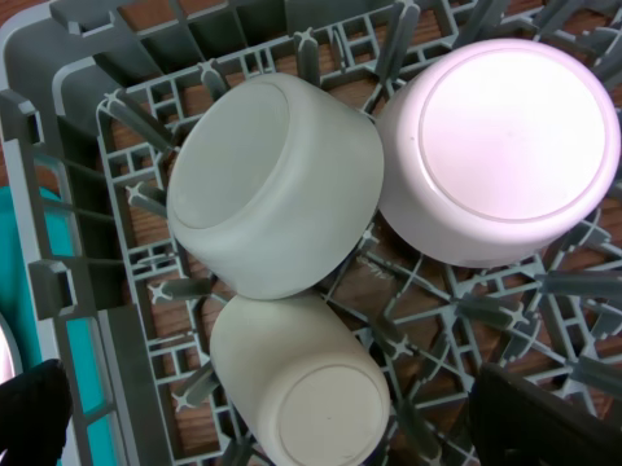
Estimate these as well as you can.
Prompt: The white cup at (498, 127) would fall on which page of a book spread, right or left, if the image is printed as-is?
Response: right

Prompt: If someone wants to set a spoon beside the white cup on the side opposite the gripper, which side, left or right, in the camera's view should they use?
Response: right

